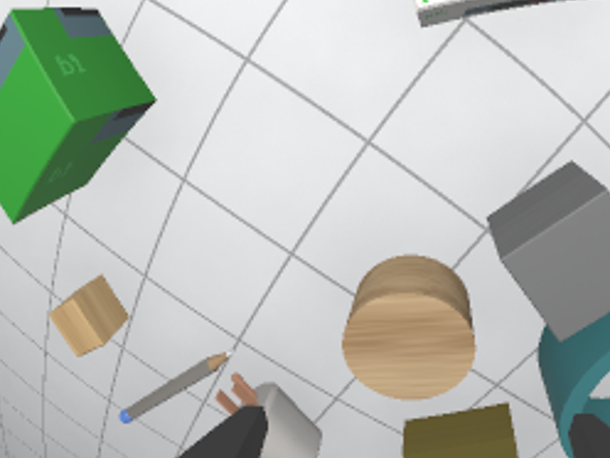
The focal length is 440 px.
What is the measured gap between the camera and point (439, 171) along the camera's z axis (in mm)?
163

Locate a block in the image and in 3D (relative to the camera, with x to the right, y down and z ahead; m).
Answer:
[463,454], at (0.073, 0.110, 0.183)

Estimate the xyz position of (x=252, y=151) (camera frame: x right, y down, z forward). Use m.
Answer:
(-0.023, -0.032, 0.181)

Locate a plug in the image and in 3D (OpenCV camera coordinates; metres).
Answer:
[286, 427], at (-0.013, 0.095, 0.201)

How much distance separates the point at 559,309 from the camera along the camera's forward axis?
12.7cm

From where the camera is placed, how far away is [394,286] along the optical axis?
0.513 feet

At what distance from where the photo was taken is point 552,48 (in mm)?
134

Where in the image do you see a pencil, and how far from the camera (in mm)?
(175,385), 235 mm

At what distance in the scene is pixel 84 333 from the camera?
0.689 feet

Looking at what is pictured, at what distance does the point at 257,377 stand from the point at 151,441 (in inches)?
4.89

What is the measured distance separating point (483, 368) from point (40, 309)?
27.4 centimetres

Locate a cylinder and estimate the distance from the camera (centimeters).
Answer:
[409, 328], 15.5 centimeters

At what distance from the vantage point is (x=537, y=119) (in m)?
0.14

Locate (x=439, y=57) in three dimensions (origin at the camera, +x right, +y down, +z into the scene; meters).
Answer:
(0.045, -0.064, 0.148)

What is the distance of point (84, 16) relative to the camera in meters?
0.17

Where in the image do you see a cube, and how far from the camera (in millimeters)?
(569, 249), 119 millimeters

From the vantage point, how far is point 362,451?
23.1 cm
